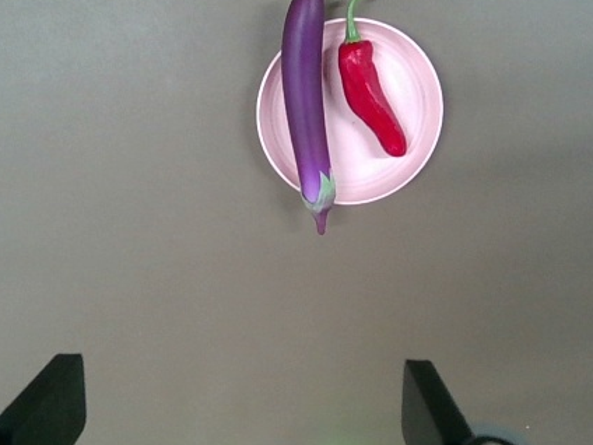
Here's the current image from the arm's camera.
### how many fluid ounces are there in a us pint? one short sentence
there are 16 fluid ounces in a us pint.

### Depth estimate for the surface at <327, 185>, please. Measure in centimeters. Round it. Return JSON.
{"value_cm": 57}

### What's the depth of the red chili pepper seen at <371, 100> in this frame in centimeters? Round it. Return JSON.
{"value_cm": 56}

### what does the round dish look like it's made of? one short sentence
it looks like it's made of smooth plastic.

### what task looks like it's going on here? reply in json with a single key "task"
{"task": "moving vegetables onto or off a plate"}

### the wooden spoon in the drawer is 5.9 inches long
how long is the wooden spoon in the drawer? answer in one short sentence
the wooden spoon is 5.9 inches long.

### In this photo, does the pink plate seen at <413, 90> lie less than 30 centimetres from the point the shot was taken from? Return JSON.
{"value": false}

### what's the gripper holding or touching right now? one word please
nothing

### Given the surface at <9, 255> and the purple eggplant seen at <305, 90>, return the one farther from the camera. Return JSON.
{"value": "surface at <9, 255>"}

